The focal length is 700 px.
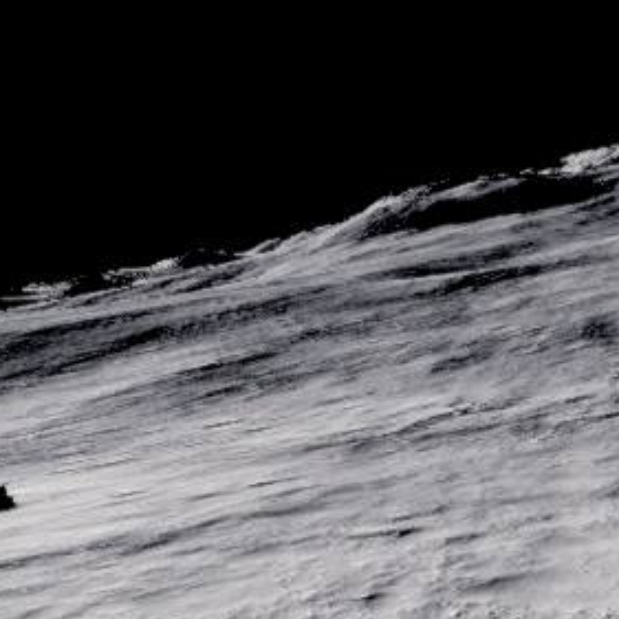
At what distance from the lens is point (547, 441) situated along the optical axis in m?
16.2

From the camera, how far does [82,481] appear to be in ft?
65.5

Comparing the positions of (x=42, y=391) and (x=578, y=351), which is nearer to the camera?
(x=578, y=351)

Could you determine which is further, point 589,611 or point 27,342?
point 27,342

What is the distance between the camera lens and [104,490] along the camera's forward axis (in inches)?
699

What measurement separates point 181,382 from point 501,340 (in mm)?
18728

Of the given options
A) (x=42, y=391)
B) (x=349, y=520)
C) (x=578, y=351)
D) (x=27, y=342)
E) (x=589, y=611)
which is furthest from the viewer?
(x=27, y=342)

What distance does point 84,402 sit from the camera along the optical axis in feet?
137

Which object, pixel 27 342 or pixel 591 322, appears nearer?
pixel 591 322

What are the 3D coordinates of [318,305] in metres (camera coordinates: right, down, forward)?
(1.14, 0.06, 66.41)

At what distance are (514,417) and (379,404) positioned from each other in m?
7.20

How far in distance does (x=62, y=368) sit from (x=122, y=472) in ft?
128

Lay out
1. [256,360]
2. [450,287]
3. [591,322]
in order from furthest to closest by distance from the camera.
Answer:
[450,287] → [256,360] → [591,322]

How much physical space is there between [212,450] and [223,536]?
11375 mm

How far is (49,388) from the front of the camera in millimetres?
49550

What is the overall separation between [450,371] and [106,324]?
51514 millimetres

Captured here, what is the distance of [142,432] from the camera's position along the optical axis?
28.8 meters

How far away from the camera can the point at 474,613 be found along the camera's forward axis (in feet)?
20.2

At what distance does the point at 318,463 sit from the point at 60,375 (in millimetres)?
41271

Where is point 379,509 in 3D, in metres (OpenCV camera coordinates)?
(1.20, 3.41, 11.48)

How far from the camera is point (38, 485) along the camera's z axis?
20.3 meters

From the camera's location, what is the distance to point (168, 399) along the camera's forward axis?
37.4 metres

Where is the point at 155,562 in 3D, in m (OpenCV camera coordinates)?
(-2.16, 3.62, 9.89)
